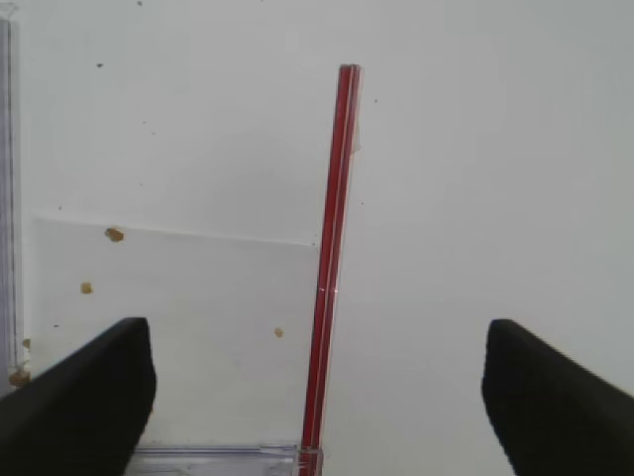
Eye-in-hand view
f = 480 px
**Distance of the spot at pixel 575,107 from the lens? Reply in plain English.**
It's about 10.4 in away.

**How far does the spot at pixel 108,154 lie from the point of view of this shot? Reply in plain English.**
Roughly 9.4 in from the viewpoint.

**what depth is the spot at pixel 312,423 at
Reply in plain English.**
Somewhere near 11.1 in.

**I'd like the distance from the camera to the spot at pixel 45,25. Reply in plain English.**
That's 8.8 in.

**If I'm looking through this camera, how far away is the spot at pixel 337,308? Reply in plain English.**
Depth: 10.7 in.

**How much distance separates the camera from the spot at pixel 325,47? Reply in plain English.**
That's 9.5 in.

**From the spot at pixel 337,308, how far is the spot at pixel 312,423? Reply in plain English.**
Straight line: 2.8 in.

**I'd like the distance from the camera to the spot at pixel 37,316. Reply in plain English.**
Looks like 9.9 in.

